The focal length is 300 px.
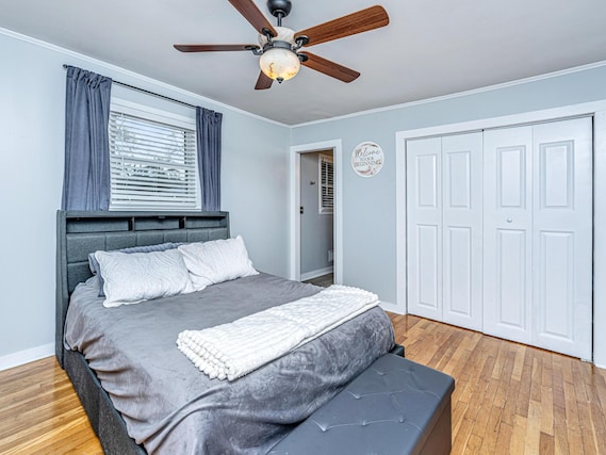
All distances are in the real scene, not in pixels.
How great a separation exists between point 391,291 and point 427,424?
8.36 feet

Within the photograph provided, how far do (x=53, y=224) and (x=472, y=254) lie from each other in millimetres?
3823

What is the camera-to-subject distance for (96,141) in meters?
2.39

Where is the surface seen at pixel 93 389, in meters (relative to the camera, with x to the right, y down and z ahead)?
(-1.13, 0.87, 1.58)

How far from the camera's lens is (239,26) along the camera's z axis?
6.52ft

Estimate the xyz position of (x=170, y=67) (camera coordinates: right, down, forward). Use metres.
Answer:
(-1.15, -1.39, 2.58)

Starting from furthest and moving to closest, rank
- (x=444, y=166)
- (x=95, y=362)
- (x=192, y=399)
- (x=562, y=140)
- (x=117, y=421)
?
(x=444, y=166), (x=562, y=140), (x=95, y=362), (x=117, y=421), (x=192, y=399)

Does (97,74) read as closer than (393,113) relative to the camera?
Yes

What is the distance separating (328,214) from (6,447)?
4950 mm

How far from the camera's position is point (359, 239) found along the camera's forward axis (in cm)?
393

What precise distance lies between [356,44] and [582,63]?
1.90 meters

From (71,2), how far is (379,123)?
9.88 feet

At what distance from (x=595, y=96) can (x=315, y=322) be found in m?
2.96

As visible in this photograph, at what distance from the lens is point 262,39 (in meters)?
1.64

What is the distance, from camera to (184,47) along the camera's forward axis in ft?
5.46

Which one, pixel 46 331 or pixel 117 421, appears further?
pixel 46 331

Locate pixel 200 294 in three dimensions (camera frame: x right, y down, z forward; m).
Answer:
(-0.76, 0.49, 2.20)

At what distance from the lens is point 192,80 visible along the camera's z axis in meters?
2.83

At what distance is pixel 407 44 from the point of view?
2.24 metres

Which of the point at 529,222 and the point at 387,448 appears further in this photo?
the point at 529,222

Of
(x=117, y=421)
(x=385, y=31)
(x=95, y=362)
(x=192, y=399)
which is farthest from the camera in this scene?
(x=385, y=31)

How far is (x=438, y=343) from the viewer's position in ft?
9.44

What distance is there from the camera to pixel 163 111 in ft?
9.65
